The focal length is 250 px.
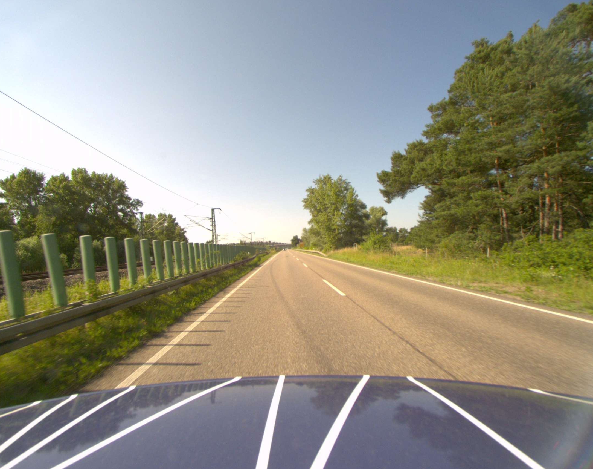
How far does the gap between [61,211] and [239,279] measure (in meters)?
61.3

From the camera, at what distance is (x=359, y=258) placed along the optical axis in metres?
27.3

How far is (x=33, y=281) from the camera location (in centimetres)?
1450

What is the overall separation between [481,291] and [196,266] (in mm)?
10677

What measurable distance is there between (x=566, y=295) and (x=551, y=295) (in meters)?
0.34

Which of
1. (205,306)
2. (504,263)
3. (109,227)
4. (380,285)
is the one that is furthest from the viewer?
(109,227)

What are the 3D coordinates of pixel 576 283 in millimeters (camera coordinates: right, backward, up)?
(9166, -8642, -1620)

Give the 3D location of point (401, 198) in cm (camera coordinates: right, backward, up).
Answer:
(1067, -2653, 362)

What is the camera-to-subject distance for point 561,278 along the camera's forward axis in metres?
9.12

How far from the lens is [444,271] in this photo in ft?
43.4

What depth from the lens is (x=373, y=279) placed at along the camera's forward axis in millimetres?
11877

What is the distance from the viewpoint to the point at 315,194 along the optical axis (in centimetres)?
6854

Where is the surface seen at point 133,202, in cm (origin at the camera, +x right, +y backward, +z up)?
(-4806, -7126, 924)

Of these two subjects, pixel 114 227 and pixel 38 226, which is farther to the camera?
pixel 114 227

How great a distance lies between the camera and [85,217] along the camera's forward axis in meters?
54.4

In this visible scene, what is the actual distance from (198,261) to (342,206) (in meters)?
56.1

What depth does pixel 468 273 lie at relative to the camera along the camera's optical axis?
11.9 meters

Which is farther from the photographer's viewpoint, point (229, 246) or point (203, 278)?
point (229, 246)

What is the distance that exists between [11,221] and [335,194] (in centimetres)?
7160

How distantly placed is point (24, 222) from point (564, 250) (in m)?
79.7

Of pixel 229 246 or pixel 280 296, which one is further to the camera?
pixel 229 246

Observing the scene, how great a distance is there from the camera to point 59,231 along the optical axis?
165ft

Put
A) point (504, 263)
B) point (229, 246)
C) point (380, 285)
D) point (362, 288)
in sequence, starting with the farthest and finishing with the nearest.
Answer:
point (229, 246)
point (504, 263)
point (380, 285)
point (362, 288)
